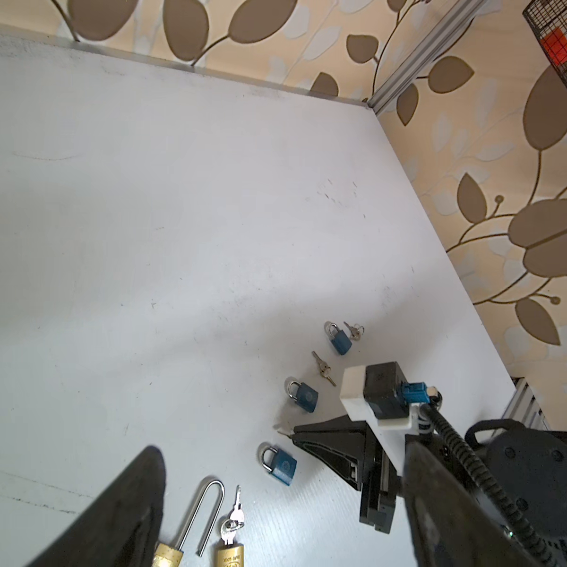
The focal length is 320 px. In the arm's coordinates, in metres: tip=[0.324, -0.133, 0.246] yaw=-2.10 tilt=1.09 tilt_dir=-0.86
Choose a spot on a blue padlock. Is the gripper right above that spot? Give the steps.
Blue padlock: pixel (282, 467)
Going straight down, the gripper lands at: (133, 477)
Gap right in the picture ≈ 0.142 m
Gap up in the picture ≈ 0.009 m
Picture right, in the arm's axes = (cos(yaw), sin(yaw)) = (cos(-2.10), sin(-2.10)) = (-0.505, -0.863)
Picture up, in the arm's axes = (-sin(yaw), cos(yaw)) = (0.863, -0.505)
Move = gap right × picture right + gap up × picture up = 0.142 × (-0.505, -0.863) + 0.009 × (0.863, -0.505) = (-0.064, -0.127) m
New position = tip + move = (0.324, -0.133) + (-0.064, -0.127) = (0.260, -0.260) m
Length of the move = √((-0.064)² + (-0.127)²) = 0.142 m
Lined up (within 0.02 m)? 0.142 ≥ 0.02, so no
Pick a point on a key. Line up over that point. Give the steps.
Key: pixel (323, 365)
Going straight down, the gripper lands at: (133, 477)
Gap right in the picture ≈ 0.207 m
Gap up in the picture ≈ 0.121 m
Picture right, in the arm's axes = (cos(yaw), sin(yaw)) = (cos(-2.10), sin(-2.10)) = (-0.505, -0.863)
Picture up, in the arm's axes = (-sin(yaw), cos(yaw)) = (0.863, -0.505)
Move = gap right × picture right + gap up × picture up = 0.207 × (-0.505, -0.863) + 0.121 × (0.863, -0.505) = (0.000, -0.240) m
New position = tip + move = (0.324, -0.133) + (0.000, -0.240) = (0.324, -0.373) m
Length of the move = √(0.000² + (-0.240)²) = 0.240 m
Lined up to begin with (within 0.02 m)? 0.240 ≥ 0.02, so no
